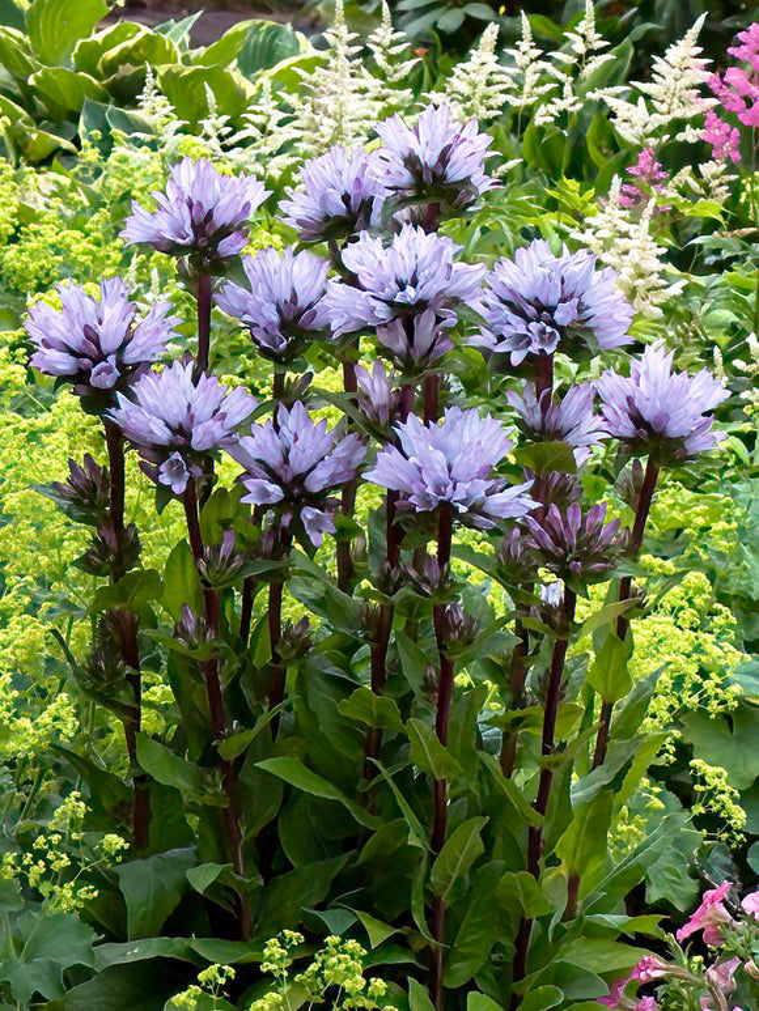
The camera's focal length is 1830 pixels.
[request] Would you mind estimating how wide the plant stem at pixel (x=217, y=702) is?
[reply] roughly 0.6 centimetres
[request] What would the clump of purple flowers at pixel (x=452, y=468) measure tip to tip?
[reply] roughly 7.2 centimetres
